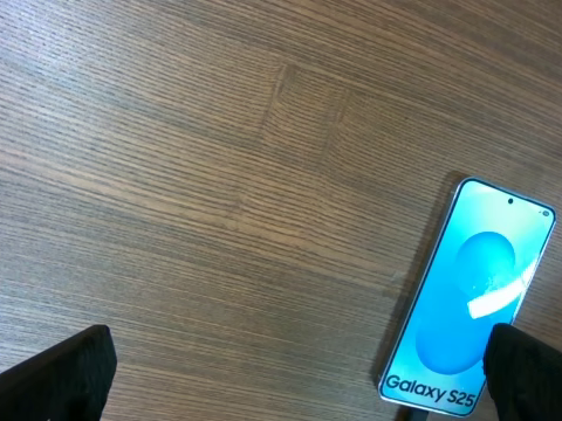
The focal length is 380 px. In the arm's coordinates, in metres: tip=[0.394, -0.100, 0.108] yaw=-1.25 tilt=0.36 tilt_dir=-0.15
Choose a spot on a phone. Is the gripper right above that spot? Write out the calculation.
Phone: at (497, 227)
Going straight down, the gripper lands at: (263, 241)
Error right in the picture ≈ 0.142 m
Error up in the picture ≈ 0.006 m
Picture right, in the arm's axes = (cos(yaw), sin(yaw)) = (cos(-1.25), sin(-1.25)) = (0.315, -0.949)
Picture up, in the arm's axes = (-sin(yaw), cos(yaw)) = (0.949, 0.315)
Move = error right × picture right + error up × picture up = 0.142 × (0.315, -0.949) + 0.006 × (0.949, 0.315) = (0.050, -0.133) m
New position = tip + move = (0.394, -0.100) + (0.050, -0.133) = (0.444, -0.233) m
Distance to move = √(0.050² + (-0.133)²) = 0.142 m
Lined up (within 0.02 m)? 0.142 ≥ 0.02, so no
